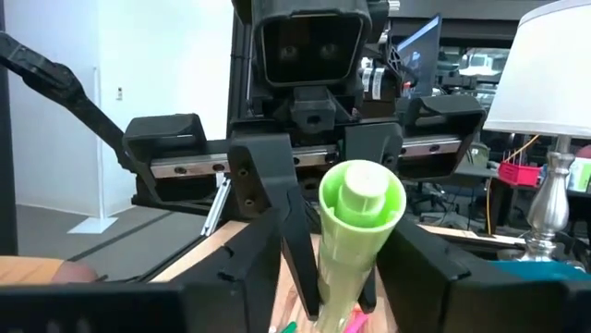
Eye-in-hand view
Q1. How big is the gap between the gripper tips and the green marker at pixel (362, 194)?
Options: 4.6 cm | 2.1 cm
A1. 4.6 cm

